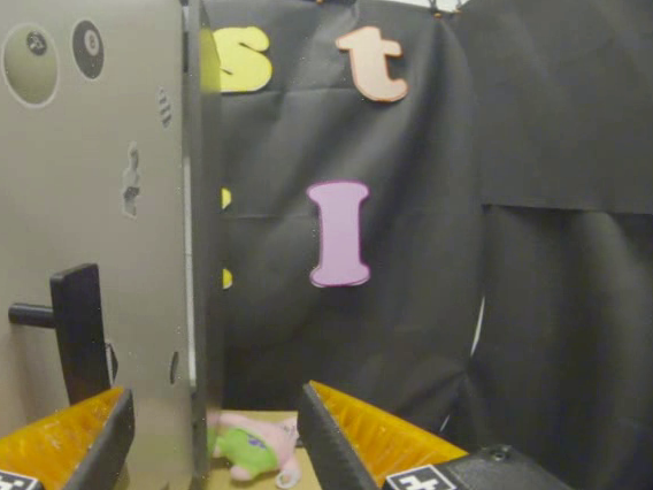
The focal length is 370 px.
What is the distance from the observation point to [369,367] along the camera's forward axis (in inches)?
40.52

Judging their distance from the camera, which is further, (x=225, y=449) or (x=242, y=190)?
(x=242, y=190)

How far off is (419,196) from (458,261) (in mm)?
240

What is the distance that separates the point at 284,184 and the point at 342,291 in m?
0.355

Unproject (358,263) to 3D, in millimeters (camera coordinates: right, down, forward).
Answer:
(86, 57, 989)

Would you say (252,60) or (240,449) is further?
(252,60)

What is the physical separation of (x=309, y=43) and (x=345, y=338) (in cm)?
97.1

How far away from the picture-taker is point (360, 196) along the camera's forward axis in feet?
3.210

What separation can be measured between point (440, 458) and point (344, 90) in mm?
1033

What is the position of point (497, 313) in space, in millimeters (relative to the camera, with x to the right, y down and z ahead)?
(513, 213, 970)

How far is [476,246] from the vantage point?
103.5 cm

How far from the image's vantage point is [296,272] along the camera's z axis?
96.5cm

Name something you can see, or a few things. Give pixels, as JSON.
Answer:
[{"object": "cabinet door", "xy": [55, 206]}, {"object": "dark handle", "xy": [77, 330]}]

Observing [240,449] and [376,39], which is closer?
[240,449]

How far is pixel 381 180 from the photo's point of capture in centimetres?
98.6

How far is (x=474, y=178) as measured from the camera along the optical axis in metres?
1.029

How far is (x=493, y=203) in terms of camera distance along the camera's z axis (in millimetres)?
992

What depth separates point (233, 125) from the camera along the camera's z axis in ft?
2.988
